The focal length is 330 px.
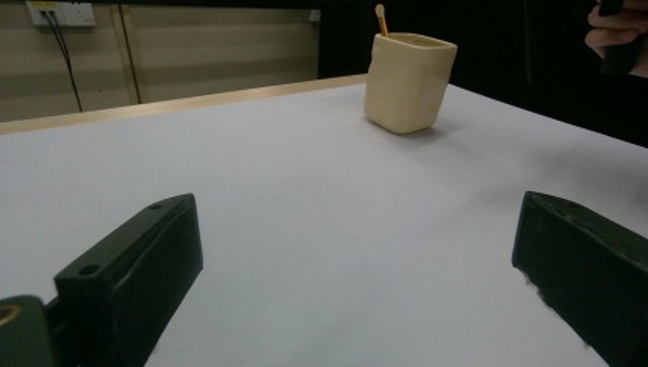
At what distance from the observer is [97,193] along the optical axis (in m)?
0.270

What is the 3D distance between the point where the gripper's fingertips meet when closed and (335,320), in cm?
11.1

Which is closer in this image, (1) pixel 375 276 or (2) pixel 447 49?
(1) pixel 375 276

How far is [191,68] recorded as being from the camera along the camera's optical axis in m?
1.451

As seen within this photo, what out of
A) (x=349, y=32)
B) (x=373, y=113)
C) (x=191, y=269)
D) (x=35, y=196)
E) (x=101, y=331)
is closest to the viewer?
(x=101, y=331)

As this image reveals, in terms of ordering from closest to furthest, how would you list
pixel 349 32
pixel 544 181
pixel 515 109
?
pixel 544 181, pixel 515 109, pixel 349 32

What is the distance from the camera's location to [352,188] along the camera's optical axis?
0.315m

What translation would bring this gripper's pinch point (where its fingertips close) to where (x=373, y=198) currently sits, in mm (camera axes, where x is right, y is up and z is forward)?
(36, -7, 193)

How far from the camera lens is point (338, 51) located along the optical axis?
1.341m

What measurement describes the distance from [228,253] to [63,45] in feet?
4.350

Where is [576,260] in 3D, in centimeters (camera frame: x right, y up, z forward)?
(5.1, -1.6, 6.6)

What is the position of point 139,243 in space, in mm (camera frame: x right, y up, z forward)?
(-36, -12, 65)

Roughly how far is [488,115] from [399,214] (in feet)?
1.132

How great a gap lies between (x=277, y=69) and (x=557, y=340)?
5.602ft

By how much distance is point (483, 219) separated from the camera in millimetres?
294

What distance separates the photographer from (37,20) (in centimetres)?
105.2

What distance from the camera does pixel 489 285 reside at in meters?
0.231

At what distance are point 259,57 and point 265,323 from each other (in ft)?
5.317

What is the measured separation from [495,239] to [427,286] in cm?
9.1

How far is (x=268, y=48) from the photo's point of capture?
1628 millimetres

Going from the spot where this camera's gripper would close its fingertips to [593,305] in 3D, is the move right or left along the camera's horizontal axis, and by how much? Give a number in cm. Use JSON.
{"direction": "right", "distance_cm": 4.2}

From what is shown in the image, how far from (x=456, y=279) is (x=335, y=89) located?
0.409 meters

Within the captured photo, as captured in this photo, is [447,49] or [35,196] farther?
[447,49]

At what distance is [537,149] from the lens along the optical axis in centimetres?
43.9

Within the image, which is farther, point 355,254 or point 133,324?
point 355,254

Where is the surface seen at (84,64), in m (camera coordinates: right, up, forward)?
(-0.871, 0.432, 1.198)

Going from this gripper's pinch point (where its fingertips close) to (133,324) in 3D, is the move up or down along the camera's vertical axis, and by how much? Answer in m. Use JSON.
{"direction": "down", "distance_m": 0.020}
